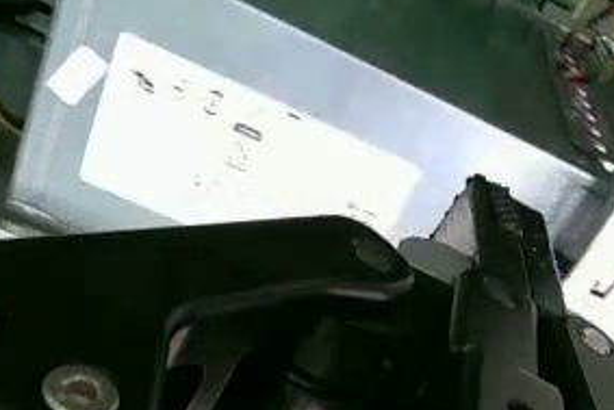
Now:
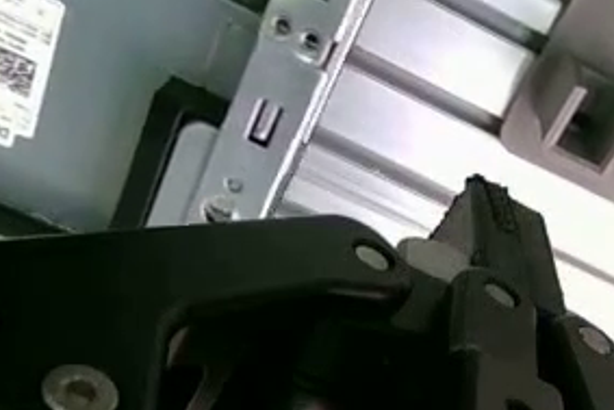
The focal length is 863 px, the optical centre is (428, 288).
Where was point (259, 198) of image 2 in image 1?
hidden
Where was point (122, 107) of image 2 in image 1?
hidden
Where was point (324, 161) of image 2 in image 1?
hidden
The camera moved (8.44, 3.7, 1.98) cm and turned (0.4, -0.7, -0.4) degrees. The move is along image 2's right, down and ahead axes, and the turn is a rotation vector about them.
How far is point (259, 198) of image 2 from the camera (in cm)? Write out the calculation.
Match in image 1: hidden, so can't triangulate
Depth: about 20.7 cm
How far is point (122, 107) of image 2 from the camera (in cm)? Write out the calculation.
Match in image 1: hidden, so can't triangulate
Depth: about 21.0 cm
